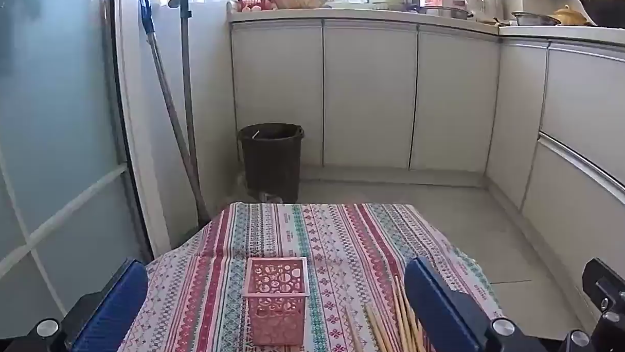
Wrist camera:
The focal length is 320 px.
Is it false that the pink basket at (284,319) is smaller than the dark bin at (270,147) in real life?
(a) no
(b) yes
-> (a) no
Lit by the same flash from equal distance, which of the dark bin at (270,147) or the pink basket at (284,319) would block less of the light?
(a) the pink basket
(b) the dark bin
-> (a) the pink basket
